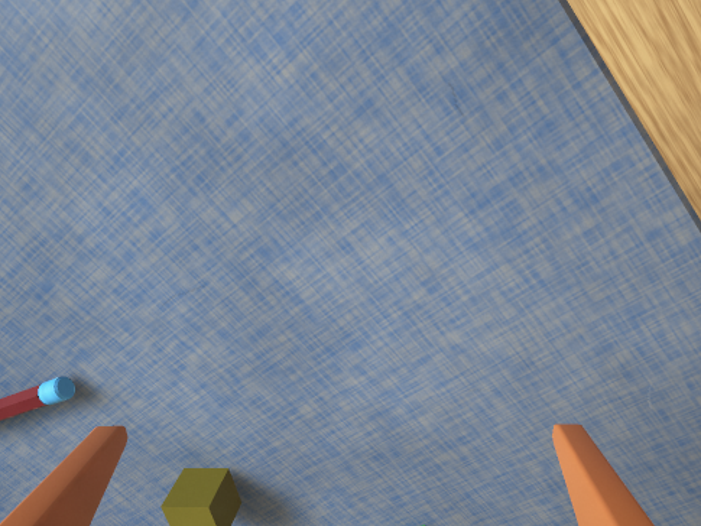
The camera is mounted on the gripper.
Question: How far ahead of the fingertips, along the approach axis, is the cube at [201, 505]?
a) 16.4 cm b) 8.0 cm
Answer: b

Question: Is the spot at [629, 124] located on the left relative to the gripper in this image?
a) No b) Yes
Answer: a

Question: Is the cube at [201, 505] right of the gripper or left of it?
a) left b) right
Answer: a

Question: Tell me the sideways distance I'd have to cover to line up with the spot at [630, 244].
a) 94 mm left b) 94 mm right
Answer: b

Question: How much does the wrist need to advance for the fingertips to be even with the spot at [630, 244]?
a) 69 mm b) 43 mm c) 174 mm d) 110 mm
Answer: a

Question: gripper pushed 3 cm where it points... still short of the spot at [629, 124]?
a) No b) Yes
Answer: b

